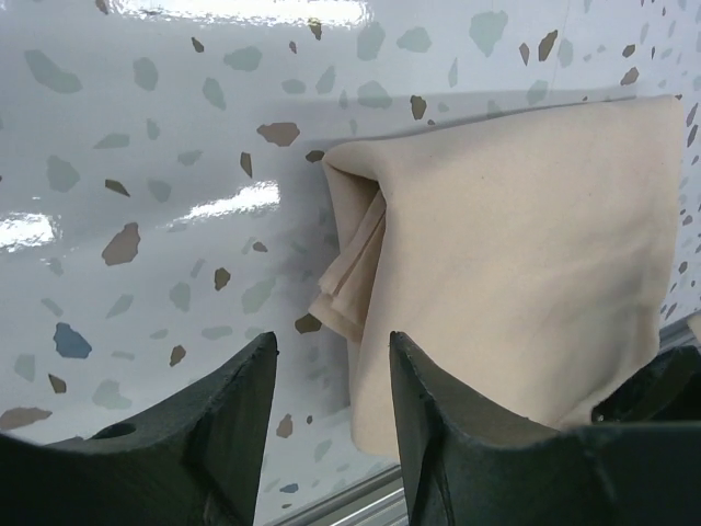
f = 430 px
dist point <526, 88> to point <360, 304>?
1: 4 inches 2: 7 inches 3: 2 inches 4: 14 inches

2

what depth is point <317, 126> at
1: 8 inches 2: 4 inches 3: 18 inches

1

Please compare point <360, 304> and point <517, 31> and say which is nearer to the camera.
1: point <360, 304> 2: point <517, 31>

1

Tell me which of point <526, 88> and point <38, 73> sits nearer to the lens.
1: point <526, 88> 2: point <38, 73>

2

From where this photo was taken, how far away is point <73, 91>?
1: 11 inches 2: 6 inches

2

Compute the depth of point <33, 59> in camera coordinates.
1: 13 inches 2: 1 inch 3: 3 inches 4: 6 inches

4

